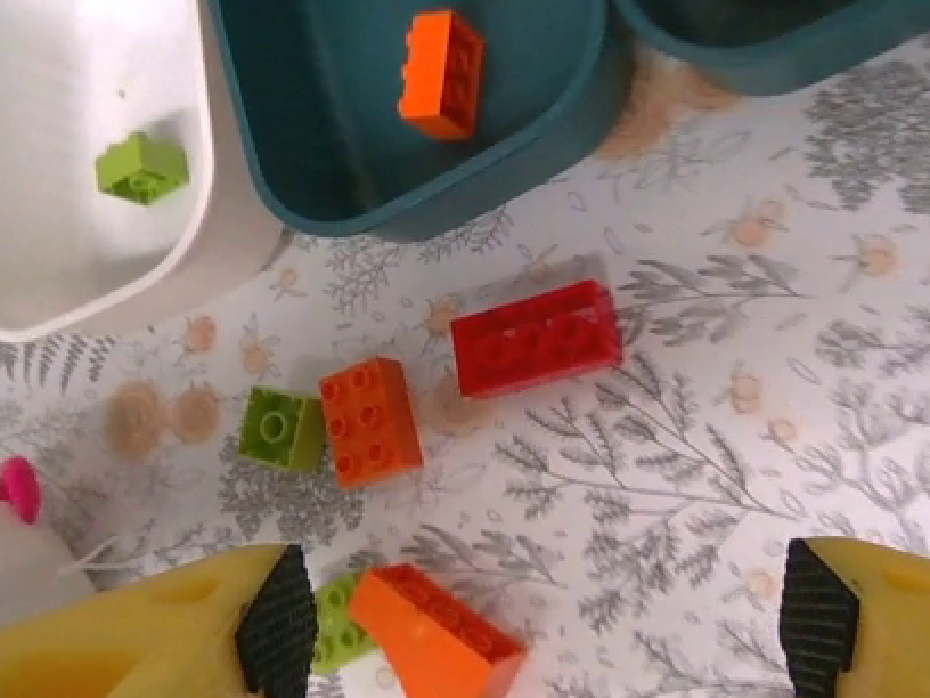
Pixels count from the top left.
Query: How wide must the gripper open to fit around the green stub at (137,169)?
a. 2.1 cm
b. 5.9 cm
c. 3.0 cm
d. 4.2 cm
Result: d.
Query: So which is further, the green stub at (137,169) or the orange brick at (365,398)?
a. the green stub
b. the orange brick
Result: a.
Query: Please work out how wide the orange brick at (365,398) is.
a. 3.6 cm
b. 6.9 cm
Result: a.
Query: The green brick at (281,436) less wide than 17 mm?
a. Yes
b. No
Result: b.
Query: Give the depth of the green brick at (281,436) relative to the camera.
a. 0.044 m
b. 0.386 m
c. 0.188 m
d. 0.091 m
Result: b.
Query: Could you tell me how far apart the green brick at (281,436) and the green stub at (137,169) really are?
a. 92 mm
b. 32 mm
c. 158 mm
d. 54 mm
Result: c.
